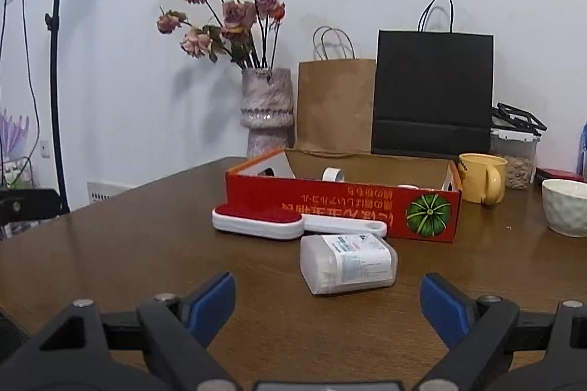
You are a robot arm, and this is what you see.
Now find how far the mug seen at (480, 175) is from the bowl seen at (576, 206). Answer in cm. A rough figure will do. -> 20 centimeters.
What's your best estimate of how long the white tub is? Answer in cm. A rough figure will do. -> 10 centimeters.
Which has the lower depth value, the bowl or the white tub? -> The white tub.
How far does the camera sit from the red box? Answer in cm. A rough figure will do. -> 50 centimeters.
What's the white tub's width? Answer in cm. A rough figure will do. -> 6 centimeters.
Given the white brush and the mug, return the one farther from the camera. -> The mug.
